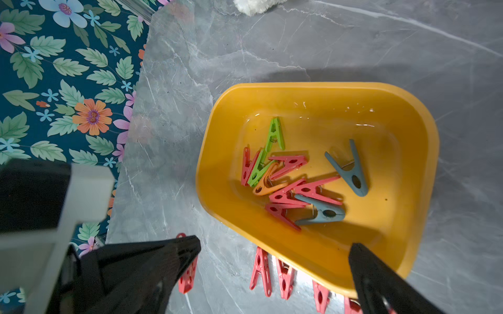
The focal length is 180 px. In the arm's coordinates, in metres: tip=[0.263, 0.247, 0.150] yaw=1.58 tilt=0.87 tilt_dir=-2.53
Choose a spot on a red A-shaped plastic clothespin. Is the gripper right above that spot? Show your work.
Red A-shaped plastic clothespin: pixel (187, 282)
Where the gripper would land: (320, 224)
Gap right in the image ≈ -0.102 m
Gap up in the image ≈ -0.048 m
Image right, in the arm's axes = (cos(yaw), sin(yaw)) = (cos(1.58), sin(1.58)) = (-0.009, 1.000)
Image up, in the arm's axes = (-sin(yaw), cos(yaw)) = (-1.000, -0.009)
Move = gap right · image right + gap up · image up = -0.102 · (-0.009, 1.000) + (-0.048) · (-1.000, -0.009) = (0.049, -0.102) m
Goal = tip + move = (0.263, 0.247) + (0.049, -0.102) = (0.312, 0.145) m
Distance to move = √(0.049² + (-0.102)²) = 0.113 m
Lined up (within 0.02 m)? 0.113 ≥ 0.02, so no
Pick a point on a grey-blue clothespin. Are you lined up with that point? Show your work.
Grey-blue clothespin: pixel (353, 177)
Where the gripper would land: (320, 224)
Gap right in the image ≈ 0.036 m
Gap up in the image ≈ 0.049 m
Image right, in the arm's axes = (cos(yaw), sin(yaw)) = (cos(1.58), sin(1.58)) = (-0.009, 1.000)
Image up, in the arm's axes = (-sin(yaw), cos(yaw)) = (-1.000, -0.009)
Move = gap right · image right + gap up · image up = 0.036 · (-0.009, 1.000) + 0.049 · (-1.000, -0.009) = (-0.049, 0.036) m
Goal = tip + move = (0.263, 0.247) + (-0.049, 0.036) = (0.214, 0.283) m
Distance to move = √((-0.049)² + 0.036²) = 0.061 m
Lined up (within 0.02 m)? 0.061 ≥ 0.02, so no
